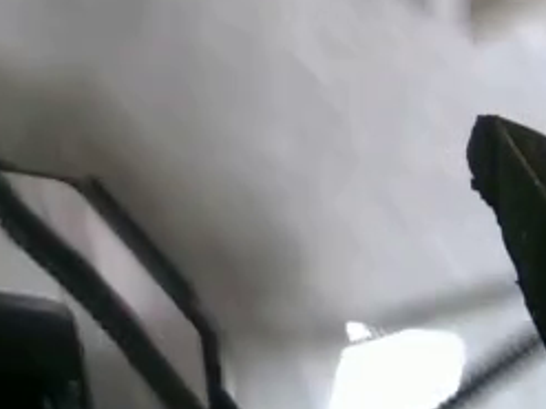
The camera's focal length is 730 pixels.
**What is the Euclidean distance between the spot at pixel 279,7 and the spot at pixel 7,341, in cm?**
42.0

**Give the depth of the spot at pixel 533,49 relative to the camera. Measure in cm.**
74.4

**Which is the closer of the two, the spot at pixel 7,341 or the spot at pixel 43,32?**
spot at pixel 7,341

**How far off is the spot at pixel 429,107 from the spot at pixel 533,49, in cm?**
11.2

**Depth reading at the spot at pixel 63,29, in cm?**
72.6

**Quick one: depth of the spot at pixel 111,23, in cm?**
72.7

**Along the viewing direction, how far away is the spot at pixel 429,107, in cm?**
74.5

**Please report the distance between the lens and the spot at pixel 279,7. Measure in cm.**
73.2

